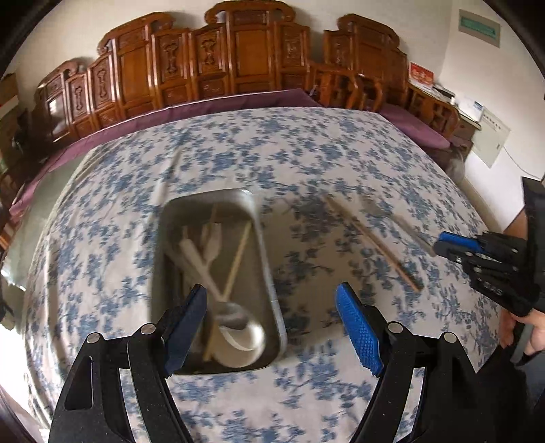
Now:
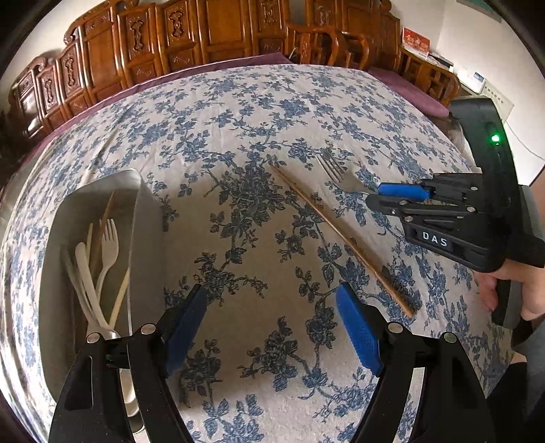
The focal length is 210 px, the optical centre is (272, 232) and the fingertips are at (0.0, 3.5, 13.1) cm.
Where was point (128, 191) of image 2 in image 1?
[230, 205]
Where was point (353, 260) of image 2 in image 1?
[380, 257]
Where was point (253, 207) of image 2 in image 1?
[318, 223]
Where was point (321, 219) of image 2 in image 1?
[360, 233]
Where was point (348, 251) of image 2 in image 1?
[377, 252]
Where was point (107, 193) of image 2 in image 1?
[209, 204]
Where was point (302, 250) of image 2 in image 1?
[351, 251]
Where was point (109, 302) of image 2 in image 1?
[222, 283]
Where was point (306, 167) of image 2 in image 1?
[346, 199]
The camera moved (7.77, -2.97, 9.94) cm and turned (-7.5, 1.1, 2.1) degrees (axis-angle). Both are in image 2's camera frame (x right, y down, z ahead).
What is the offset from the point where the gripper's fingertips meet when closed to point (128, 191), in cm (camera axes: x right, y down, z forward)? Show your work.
Match in image 1: (230, 205)
Lens distortion: too large to triangulate
Estimated depth ≈ 16.8 cm
Right of the camera ≈ -14.1 cm
Down from the camera ≈ -4.0 cm
From the fingertips = (right, down, depth) - fingertips = (-14.1, -4.0, 16.8) - (0.0, 3.5, 13.1) = (-14.1, -7.5, 3.7) cm
If I closed now, would that point be between the fingertips? no
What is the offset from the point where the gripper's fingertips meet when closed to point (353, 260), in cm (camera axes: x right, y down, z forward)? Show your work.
Match in image 1: (380, 257)
Lens distortion: too large to triangulate
Estimated depth ≈ 17.3 cm
Right of the camera ≈ 7.1 cm
Down from the camera ≈ 2.5 cm
From the fingertips = (right, down, depth) - fingertips = (7.1, 2.5, 17.3) - (0.0, 3.5, 13.1) = (7.1, -1.0, 4.2) cm
If I closed now, would that point be between the fingertips? no
